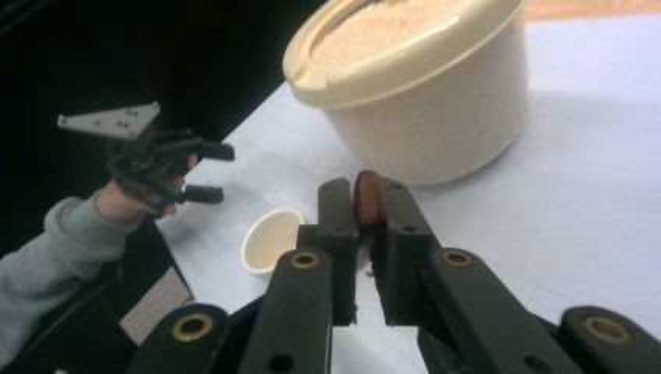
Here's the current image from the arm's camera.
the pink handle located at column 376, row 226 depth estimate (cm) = no pink handle in view
depth reading for pixel column 120, row 348 (cm) = 51.2
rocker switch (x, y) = not visible
